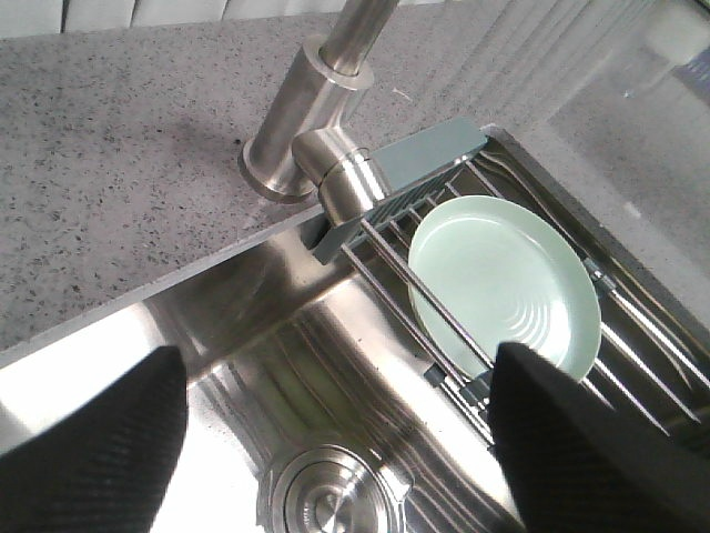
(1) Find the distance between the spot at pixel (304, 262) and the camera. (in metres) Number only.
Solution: 0.414
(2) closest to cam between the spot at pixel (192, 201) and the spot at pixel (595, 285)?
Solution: spot at pixel (192, 201)
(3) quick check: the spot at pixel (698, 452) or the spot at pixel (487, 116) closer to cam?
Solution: spot at pixel (698, 452)
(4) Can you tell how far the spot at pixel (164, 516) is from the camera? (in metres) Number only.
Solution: 0.339
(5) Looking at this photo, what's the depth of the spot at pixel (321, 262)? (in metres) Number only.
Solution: 0.423
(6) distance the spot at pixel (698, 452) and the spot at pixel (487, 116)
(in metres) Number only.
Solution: 0.358
